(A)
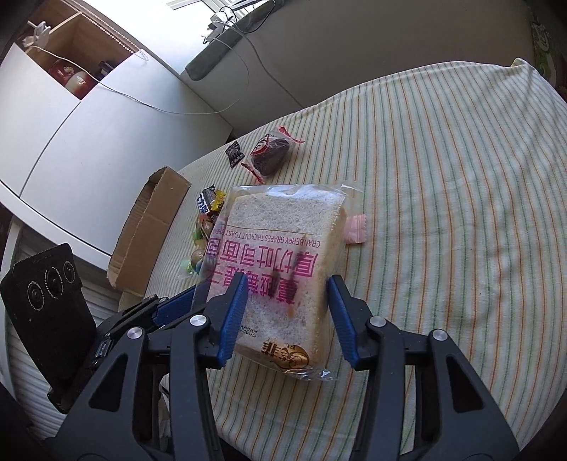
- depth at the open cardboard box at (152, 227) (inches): 14
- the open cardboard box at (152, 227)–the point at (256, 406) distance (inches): 13
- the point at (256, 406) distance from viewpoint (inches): 5
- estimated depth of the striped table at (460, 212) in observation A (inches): 4
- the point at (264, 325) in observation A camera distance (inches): 4
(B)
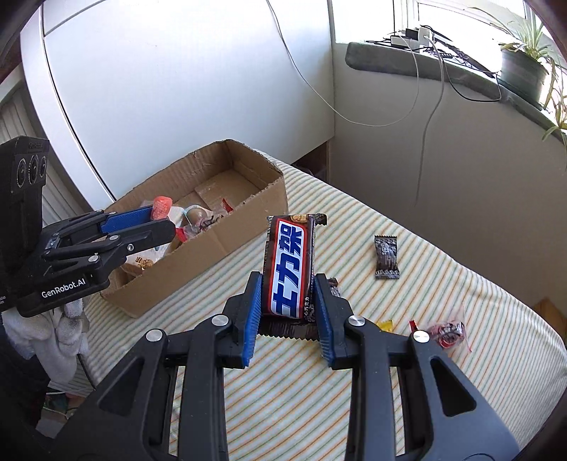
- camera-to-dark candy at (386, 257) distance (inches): 9
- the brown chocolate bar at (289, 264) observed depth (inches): 5
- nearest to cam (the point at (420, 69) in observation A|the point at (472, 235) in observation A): point at (472, 235) in observation A
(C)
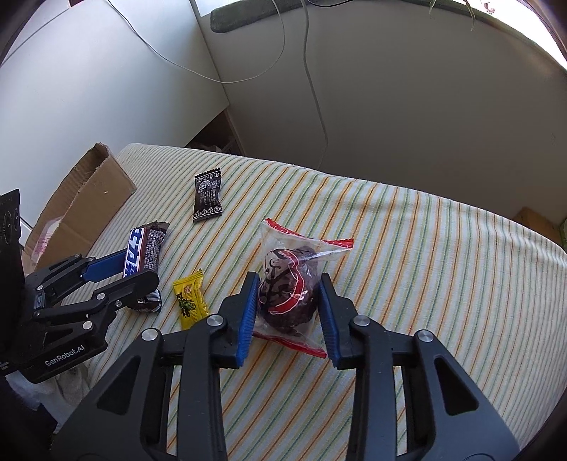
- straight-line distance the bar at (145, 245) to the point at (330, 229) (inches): 6
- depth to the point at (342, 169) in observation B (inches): 29
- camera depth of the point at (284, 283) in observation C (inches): 4
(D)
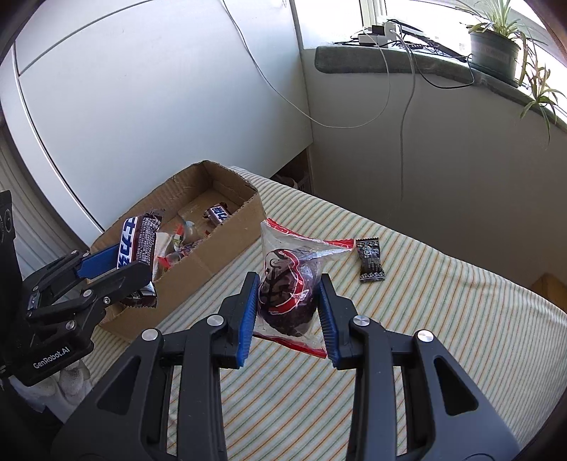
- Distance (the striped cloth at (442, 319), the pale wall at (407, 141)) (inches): 18
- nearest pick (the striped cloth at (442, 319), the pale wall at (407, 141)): striped cloth
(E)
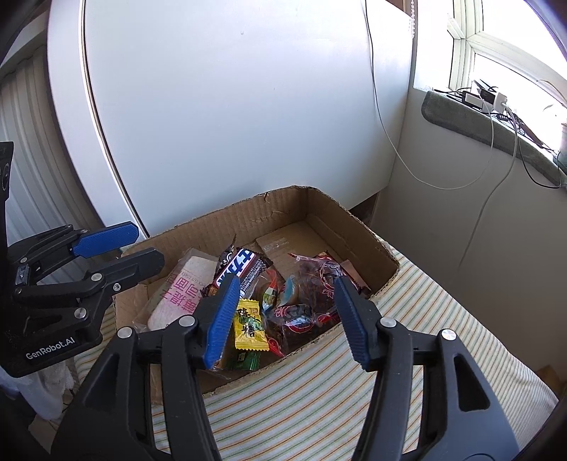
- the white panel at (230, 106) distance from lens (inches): 9
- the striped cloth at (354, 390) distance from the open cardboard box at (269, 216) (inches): 9
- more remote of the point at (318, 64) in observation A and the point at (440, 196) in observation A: point at (318, 64) in observation A
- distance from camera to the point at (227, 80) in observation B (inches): 13
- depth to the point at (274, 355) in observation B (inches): 7
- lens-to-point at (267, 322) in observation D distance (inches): 4
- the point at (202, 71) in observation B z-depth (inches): 11
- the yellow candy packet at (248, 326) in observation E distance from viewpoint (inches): 6
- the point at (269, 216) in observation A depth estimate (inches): 5
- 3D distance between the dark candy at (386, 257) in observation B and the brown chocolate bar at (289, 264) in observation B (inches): 6
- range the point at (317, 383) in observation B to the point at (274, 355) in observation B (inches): 2
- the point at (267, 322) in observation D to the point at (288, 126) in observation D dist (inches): 23
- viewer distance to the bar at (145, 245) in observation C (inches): 6
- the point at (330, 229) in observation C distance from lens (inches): 6
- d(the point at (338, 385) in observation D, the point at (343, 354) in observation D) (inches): 5
